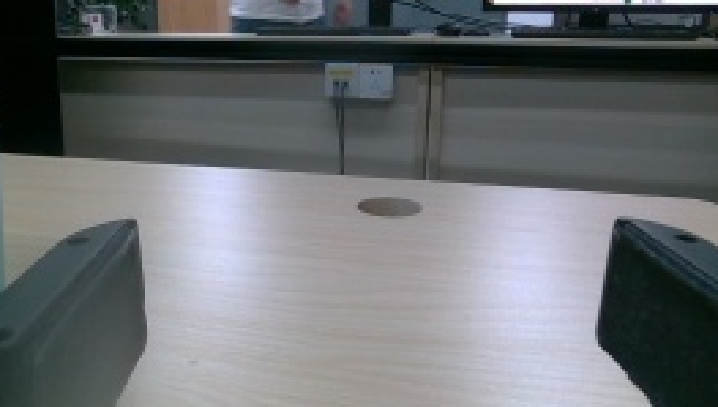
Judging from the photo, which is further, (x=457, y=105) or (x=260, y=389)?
(x=457, y=105)

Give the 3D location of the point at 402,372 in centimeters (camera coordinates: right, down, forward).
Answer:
(1.7, 6.8, 24.1)

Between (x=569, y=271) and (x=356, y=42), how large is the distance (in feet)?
3.023

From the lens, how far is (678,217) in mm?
443

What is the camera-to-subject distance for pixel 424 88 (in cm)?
147.4

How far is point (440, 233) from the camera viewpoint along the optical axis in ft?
1.302

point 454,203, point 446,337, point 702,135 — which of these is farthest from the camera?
point 702,135

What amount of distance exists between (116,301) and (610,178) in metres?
1.528

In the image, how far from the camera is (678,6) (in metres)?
1.544

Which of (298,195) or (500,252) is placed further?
(298,195)

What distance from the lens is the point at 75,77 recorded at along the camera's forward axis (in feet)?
5.280

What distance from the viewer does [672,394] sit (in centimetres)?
7.4

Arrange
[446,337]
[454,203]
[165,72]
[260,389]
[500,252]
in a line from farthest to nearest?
1. [165,72]
2. [454,203]
3. [500,252]
4. [446,337]
5. [260,389]

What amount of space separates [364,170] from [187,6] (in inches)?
55.90

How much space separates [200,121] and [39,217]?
3.968 ft

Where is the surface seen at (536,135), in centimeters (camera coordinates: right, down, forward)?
(42.7, -16.5, 146.8)

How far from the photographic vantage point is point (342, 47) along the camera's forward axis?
119.5 centimetres

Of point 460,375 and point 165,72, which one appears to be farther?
point 165,72

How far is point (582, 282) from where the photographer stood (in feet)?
1.069

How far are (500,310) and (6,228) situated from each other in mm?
329

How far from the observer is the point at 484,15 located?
179.3 cm

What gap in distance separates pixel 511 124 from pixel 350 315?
126.6 centimetres

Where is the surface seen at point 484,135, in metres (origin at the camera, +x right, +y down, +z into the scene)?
(0.307, -0.168, 1.490)
